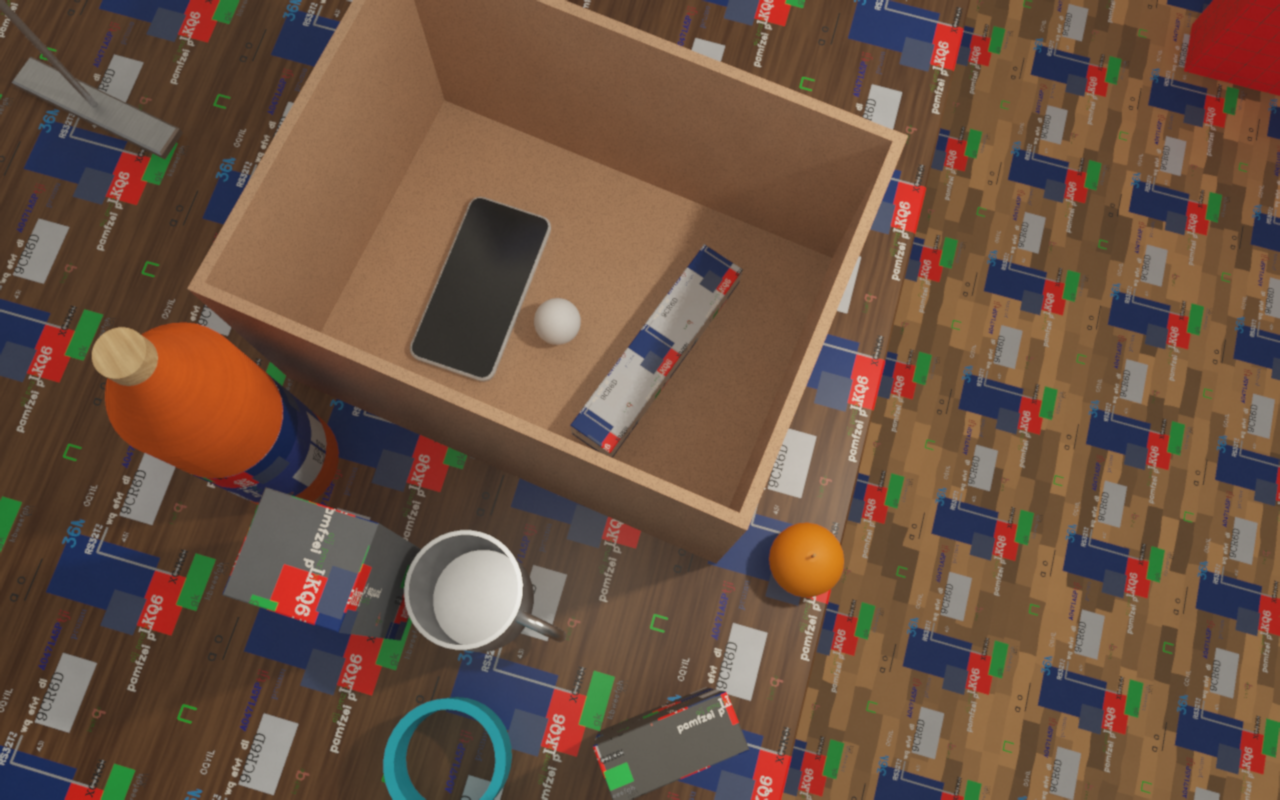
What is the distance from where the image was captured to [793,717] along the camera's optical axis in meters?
0.857

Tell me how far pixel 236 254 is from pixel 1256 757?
1.561 m

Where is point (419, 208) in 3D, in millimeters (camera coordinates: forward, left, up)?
(955, 198, 172)

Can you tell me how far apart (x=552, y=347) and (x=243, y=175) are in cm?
32.5

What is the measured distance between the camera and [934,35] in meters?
1.012

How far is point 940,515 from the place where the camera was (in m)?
1.630

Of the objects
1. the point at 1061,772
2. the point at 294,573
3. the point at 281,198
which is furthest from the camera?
the point at 1061,772

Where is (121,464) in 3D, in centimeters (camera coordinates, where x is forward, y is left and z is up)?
(89.7, 43.6, -5.4)

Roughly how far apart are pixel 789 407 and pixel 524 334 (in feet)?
1.030

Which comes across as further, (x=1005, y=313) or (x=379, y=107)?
(x=1005, y=313)

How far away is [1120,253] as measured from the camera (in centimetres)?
174.1

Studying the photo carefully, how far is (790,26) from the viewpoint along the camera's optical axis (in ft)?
3.318

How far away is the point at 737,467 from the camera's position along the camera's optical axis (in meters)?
0.903

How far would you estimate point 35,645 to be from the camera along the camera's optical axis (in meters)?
0.859

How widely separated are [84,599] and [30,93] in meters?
0.467

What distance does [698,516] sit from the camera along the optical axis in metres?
0.701

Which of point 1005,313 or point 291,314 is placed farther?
point 1005,313
